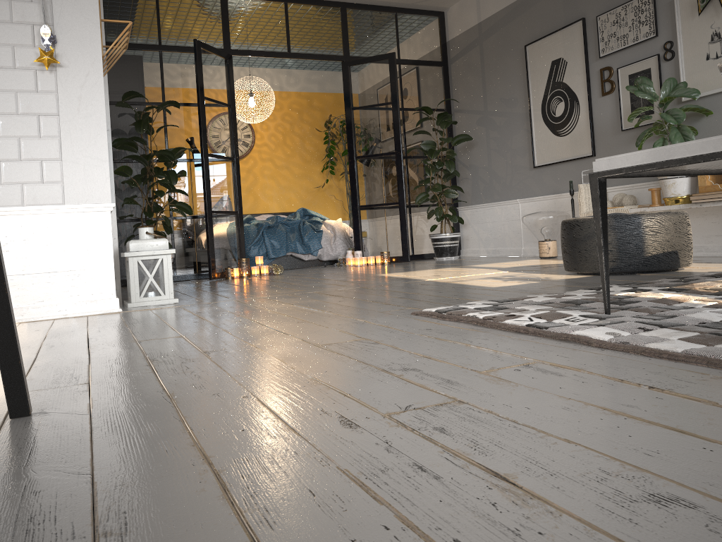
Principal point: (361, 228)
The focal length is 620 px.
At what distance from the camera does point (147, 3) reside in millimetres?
6241

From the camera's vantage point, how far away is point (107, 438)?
1.08m

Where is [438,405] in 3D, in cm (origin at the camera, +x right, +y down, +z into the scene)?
(14, 32, 114)

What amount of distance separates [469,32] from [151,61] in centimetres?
352

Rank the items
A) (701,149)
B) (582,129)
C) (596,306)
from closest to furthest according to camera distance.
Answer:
(701,149) < (596,306) < (582,129)

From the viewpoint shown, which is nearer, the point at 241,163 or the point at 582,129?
the point at 582,129

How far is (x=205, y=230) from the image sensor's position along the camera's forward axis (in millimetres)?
6379

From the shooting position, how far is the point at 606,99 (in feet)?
17.7

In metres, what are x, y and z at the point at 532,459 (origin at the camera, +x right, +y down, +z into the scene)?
(0.23, 0.31, 0.84)

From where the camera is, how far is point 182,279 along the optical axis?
626 cm

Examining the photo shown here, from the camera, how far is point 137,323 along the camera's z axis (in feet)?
9.19

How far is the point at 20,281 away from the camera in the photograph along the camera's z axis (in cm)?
324

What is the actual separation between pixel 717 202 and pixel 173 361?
150 inches

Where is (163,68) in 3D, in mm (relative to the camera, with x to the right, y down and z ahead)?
(-1983, -1611, 6277)

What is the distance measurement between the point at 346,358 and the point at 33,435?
0.75 metres

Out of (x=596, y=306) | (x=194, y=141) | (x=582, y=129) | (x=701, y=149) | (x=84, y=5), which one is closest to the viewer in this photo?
(x=701, y=149)

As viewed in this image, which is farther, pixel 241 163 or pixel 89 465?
pixel 241 163

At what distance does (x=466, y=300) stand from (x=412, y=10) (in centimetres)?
552

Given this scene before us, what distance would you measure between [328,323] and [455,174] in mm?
4822

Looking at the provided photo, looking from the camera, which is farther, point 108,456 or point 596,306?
point 596,306

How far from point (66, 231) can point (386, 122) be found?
4.19 metres

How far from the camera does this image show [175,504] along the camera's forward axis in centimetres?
78

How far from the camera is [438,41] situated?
7602 millimetres
